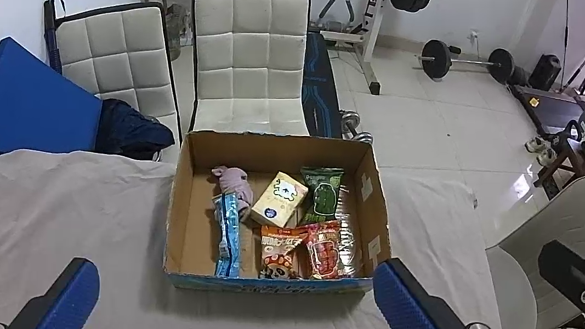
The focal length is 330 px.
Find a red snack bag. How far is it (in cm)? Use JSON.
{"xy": [324, 250], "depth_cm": 55.0}
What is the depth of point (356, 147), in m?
0.61
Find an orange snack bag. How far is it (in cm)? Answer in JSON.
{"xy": [279, 250], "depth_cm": 56.2}
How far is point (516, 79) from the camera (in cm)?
210.7
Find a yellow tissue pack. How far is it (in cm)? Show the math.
Location: (280, 200)
Edges: (262, 225), (297, 180)
Size in pixels = √((297 - 262)² + (225 - 180)²) = 57 px
Real size ≈ 10.8 cm
Depth = focal length · real size / size in pixels = 330 · 10.8 / 57 = 62.5 cm
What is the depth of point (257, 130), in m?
1.28
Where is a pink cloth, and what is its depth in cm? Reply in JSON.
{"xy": [235, 185], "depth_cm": 64.8}
